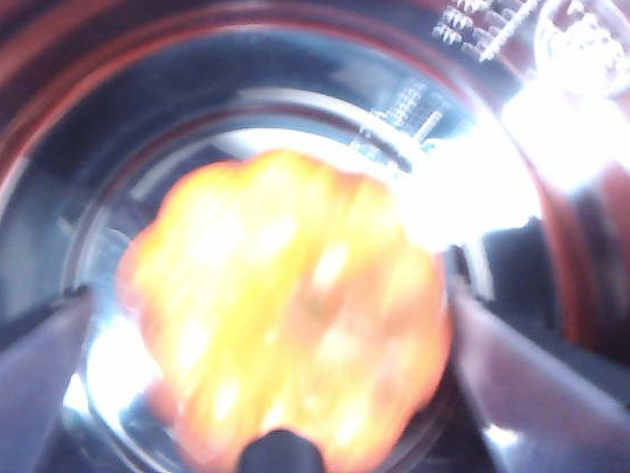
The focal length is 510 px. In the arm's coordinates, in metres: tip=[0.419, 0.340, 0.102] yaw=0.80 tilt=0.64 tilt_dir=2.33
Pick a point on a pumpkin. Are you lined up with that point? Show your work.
Pumpkin: at (288, 307)
Where the gripper would land if lowered vertically: (272, 296)
Offset right in the image ≈ 0.002 m
Offset up in the image ≈ -0.005 m
Image right, in the arm's axes = (cos(yaw), sin(yaw)) = (cos(0.80), sin(0.80)) = (0.697, 0.717)
Image up, in the arm's axes = (-sin(yaw), cos(yaw)) = (-0.717, 0.697)
Move = offset right × image right + offset up × image up = 0.002 × (0.697, 0.717) + (-0.005) × (-0.717, 0.697) = (0.005, -0.002) m
New position = tip + move = (0.419, 0.340) + (0.005, -0.002) = (0.424, 0.338) m
Length of the move = √(0.005² + (-0.002)²) = 0.005 m
Lined up (within 0.02 m)? 0.005 < 0.02, so yes
